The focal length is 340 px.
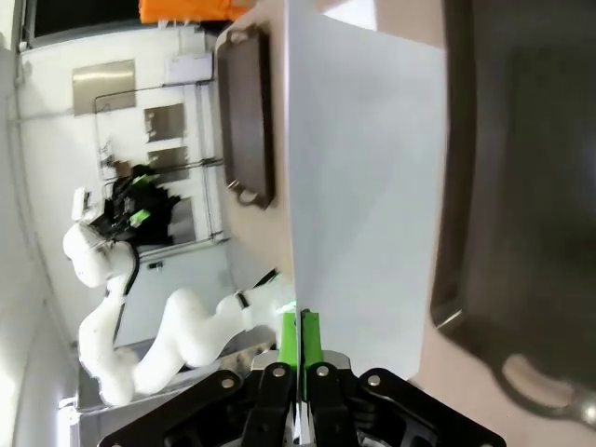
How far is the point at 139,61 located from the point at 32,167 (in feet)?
5.953

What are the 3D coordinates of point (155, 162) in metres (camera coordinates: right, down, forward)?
(-1.708, -0.803, 3.686)

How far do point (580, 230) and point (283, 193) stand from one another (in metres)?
0.535

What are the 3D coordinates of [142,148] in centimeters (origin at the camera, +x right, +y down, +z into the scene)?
(-184.6, -96.6, 360.4)

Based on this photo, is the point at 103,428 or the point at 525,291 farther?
the point at 103,428

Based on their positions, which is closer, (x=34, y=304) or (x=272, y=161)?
(x=272, y=161)

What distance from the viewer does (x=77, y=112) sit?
3.147 metres

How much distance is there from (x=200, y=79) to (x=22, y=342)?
11.206 ft

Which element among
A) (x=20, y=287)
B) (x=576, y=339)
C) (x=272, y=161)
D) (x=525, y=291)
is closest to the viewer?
(x=576, y=339)

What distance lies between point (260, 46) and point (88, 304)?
4588 millimetres

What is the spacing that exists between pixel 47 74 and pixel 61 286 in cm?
271.2

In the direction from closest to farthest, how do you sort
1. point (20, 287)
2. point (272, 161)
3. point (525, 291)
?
point (525, 291) → point (272, 161) → point (20, 287)

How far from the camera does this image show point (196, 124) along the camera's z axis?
373.9 cm

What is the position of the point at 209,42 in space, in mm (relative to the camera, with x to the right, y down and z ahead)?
(-1047, -2183, 3393)

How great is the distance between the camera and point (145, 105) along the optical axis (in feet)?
11.236

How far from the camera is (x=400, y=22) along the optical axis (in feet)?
1.030

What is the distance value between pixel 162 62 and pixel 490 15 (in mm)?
4013

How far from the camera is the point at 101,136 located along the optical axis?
3.348m

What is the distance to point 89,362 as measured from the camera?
0.803 metres

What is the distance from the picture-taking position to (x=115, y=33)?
9.891 ft

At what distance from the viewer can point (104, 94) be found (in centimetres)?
321.7

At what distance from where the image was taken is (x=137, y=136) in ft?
11.576

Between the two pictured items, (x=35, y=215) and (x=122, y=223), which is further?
(x=35, y=215)
